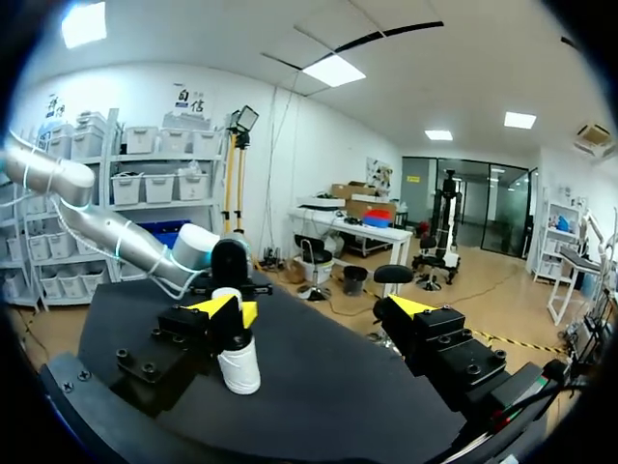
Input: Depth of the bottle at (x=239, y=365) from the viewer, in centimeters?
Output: Around 23.3 cm.
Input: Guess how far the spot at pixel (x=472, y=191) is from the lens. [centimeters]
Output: Around 374.7 cm.
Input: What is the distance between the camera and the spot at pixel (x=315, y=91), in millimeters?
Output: Around 2474 mm.
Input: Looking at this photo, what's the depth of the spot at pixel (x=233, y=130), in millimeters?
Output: Around 1518 mm.
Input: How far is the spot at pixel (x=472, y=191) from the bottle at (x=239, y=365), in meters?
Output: Around 5.381 m.
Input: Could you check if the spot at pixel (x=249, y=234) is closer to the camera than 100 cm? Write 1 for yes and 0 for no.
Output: 0
